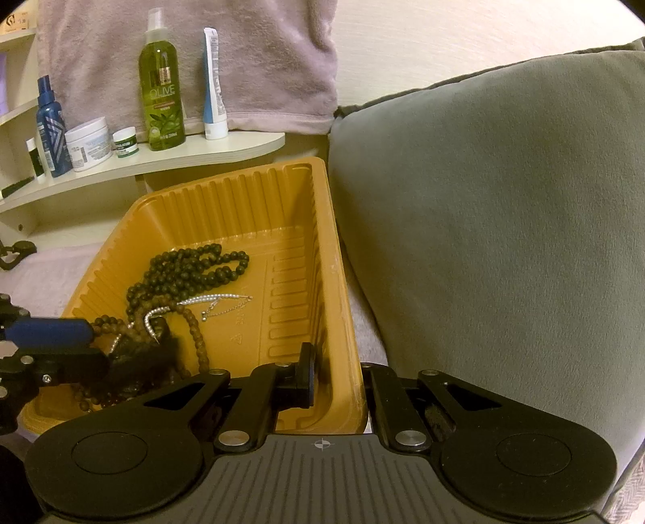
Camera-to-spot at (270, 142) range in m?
0.301 m

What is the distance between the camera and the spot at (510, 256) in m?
0.138 m

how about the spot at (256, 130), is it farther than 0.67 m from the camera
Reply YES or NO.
NO

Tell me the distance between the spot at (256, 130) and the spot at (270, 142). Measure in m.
0.047 m

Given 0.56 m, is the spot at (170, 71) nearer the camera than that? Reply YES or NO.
YES

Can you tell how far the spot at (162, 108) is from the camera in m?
0.260 m

